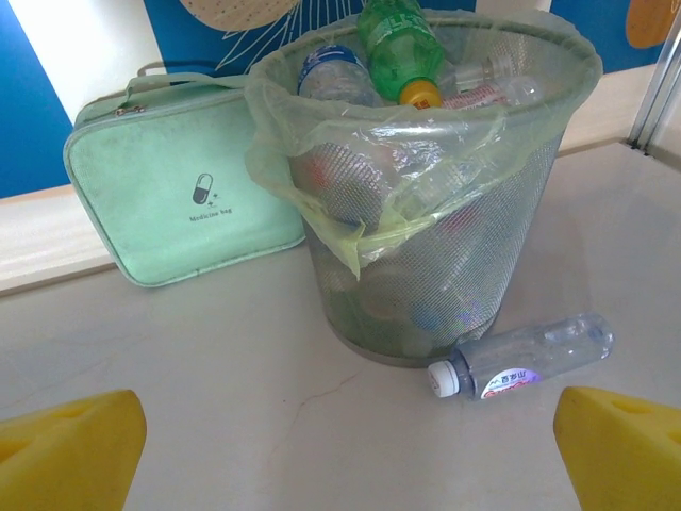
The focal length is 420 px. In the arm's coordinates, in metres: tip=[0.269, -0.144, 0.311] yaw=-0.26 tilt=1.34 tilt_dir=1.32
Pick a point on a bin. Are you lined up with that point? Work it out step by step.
Bin: at (427, 287)
Where the gripper would land, going straight down: below the picture
Error right in the picture ≈ 0.062 m
Error up in the picture ≈ 0.214 m
Picture right, in the arm's axes = (cos(yaw), sin(yaw)) = (cos(-0.26), sin(-0.26)) = (0.966, -0.257)
Picture up, in the arm's axes = (-sin(yaw), cos(yaw)) = (0.257, 0.966)
Move = error right × picture right + error up × picture up = 0.062 × (0.966, -0.257) + 0.214 × (0.257, 0.966) = (0.115, 0.191) m
Target = tip + move = (0.269, -0.144) + (0.115, 0.191) = (0.384, 0.047) m
Distance to move = √(0.115² + 0.191²) = 0.223 m
Lined up (within 0.02 m)? 0.223 ≥ 0.02, so no
